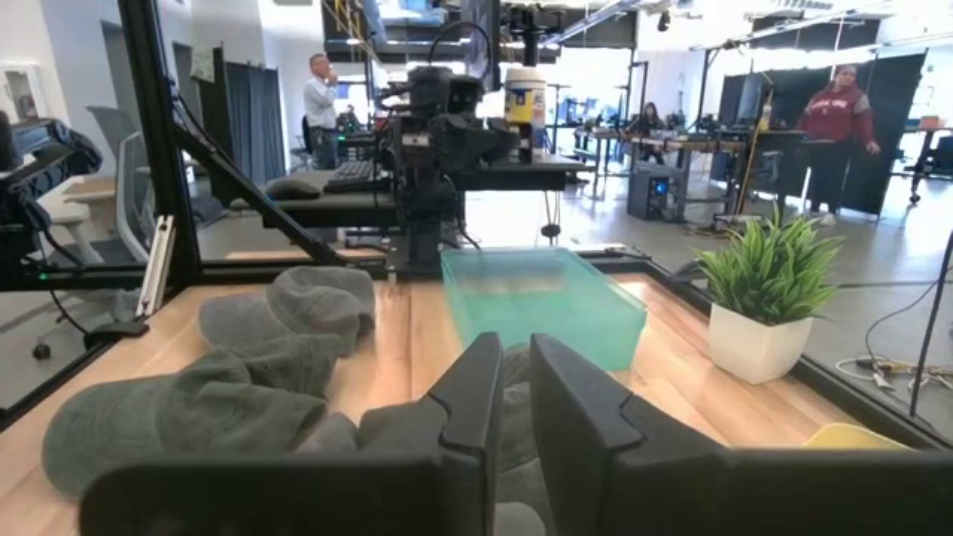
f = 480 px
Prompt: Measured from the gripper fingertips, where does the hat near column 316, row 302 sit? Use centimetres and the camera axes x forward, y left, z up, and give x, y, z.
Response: 37.5, 17.0, -1.4

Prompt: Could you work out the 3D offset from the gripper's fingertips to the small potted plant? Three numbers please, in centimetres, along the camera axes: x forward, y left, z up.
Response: 33.9, -26.2, 1.5

